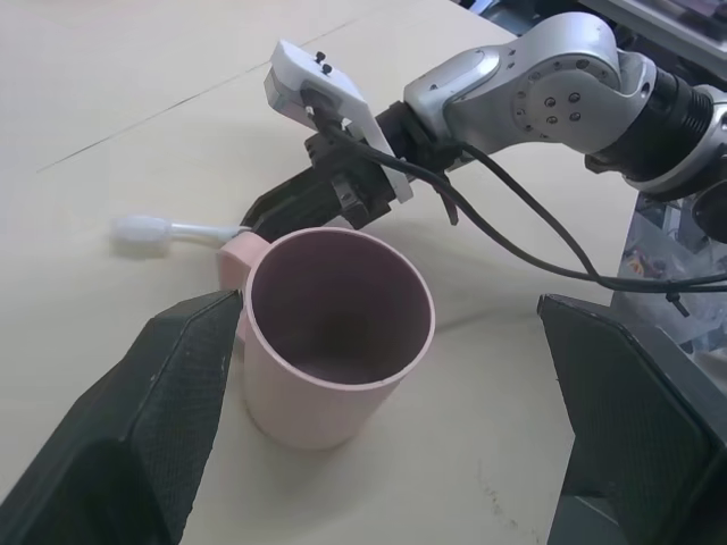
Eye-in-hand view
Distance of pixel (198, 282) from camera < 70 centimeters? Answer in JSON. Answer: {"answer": true}
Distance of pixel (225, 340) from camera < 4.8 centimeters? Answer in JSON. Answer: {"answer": false}
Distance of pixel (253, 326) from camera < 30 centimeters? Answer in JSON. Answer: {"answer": true}
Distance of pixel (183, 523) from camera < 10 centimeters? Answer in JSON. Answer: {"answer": true}
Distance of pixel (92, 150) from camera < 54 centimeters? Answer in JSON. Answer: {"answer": true}
